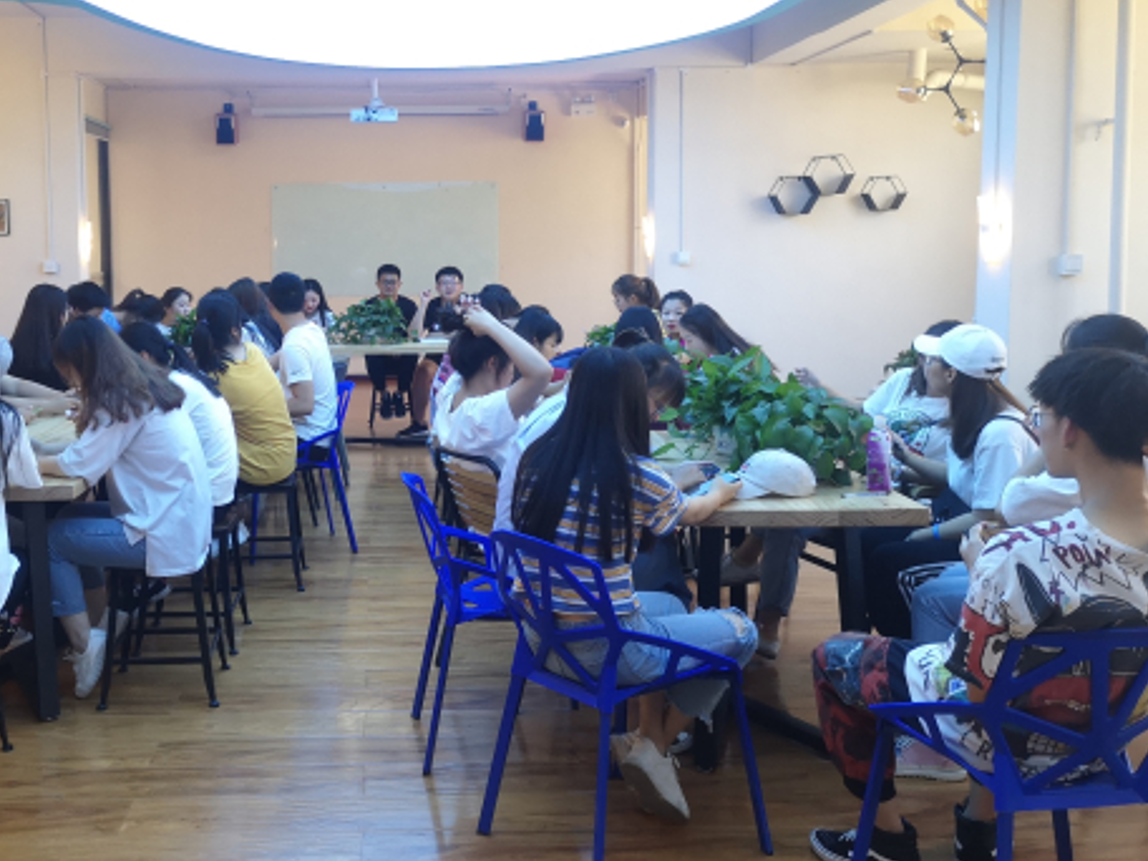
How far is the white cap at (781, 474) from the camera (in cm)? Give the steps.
Edge pixels: (737, 474), (813, 472)
Physical span ≈ 25.1 cm
Apparent span = sqrt((813 - 737)^2 + (474 - 472)^2) = 76 px
Focal length ≈ 1260 px
Depth = focal length * physical span / apparent span = 1260 * 25.1 / 76 = 416.1 cm
